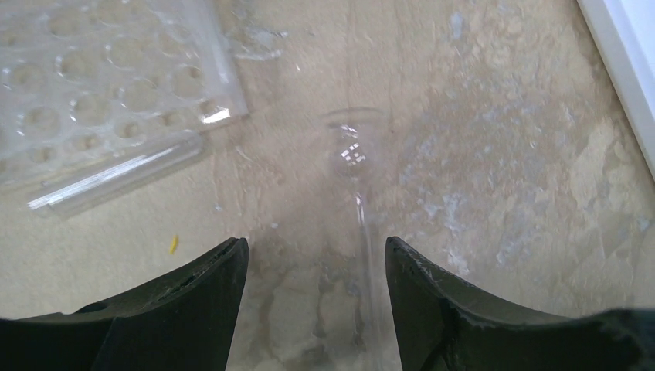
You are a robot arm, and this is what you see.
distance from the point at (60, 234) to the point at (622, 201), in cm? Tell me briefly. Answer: Going straight from the point at (60, 234) to the point at (622, 201) covers 28.7 cm.
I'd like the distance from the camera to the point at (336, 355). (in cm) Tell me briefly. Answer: In this image, the depth of the point at (336, 355) is roughly 15.9 cm.
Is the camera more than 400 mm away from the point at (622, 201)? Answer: No.
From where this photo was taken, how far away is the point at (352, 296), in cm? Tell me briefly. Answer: The point at (352, 296) appears at a camera distance of 16.3 cm.
